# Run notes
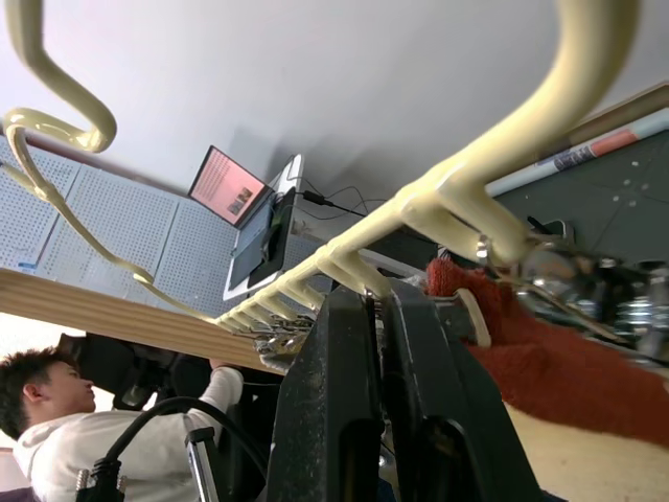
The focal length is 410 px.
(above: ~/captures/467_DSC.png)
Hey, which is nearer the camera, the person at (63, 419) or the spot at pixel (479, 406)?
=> the spot at pixel (479, 406)
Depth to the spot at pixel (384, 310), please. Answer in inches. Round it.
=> 3 inches
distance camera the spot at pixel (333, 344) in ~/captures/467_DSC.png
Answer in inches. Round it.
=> 3 inches
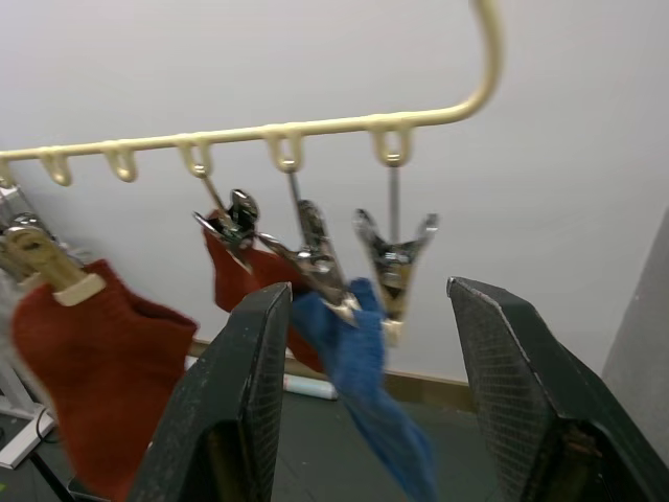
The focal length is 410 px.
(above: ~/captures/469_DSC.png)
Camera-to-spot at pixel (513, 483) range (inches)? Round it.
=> 3 inches
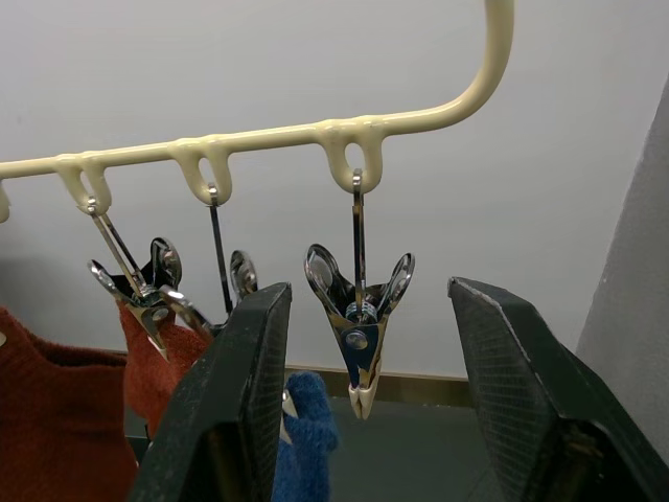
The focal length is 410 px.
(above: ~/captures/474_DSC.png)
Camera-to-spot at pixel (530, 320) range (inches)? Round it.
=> 3 inches
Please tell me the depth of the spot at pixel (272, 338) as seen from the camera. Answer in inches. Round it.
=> 3 inches
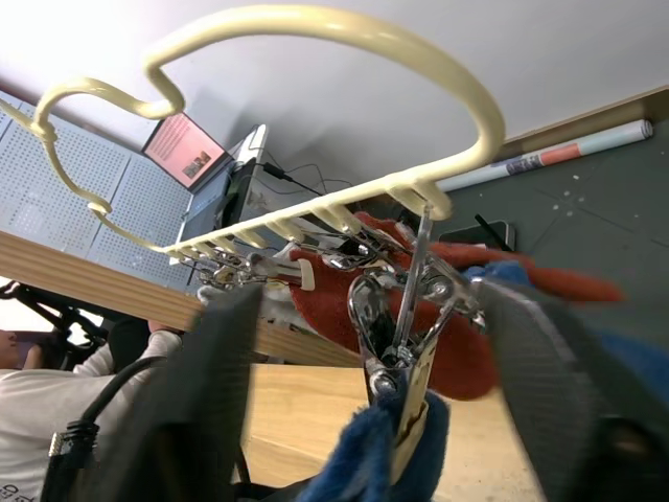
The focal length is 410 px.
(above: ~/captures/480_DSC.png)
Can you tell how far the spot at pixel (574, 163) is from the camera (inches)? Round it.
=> 45 inches
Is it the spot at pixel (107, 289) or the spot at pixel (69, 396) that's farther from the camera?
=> the spot at pixel (69, 396)
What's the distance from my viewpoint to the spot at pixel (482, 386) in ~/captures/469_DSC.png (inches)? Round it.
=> 3 inches
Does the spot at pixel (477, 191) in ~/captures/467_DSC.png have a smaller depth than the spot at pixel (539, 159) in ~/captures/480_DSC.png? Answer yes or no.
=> yes
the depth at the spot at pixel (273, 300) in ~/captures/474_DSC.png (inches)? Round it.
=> 3 inches
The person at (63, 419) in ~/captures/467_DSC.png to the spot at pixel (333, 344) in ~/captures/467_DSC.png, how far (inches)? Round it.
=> 46 inches
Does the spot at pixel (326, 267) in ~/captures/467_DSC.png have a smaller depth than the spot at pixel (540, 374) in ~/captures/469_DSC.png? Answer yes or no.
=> no
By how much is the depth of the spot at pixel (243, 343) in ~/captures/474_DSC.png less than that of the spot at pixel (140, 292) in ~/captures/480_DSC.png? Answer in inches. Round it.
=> 21 inches
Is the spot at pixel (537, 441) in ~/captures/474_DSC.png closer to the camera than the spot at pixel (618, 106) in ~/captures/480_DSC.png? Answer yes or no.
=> yes
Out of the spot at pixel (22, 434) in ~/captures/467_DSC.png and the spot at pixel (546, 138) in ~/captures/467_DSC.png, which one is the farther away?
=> the spot at pixel (22, 434) in ~/captures/467_DSC.png
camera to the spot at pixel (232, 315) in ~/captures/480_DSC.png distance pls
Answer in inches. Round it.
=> 3 inches
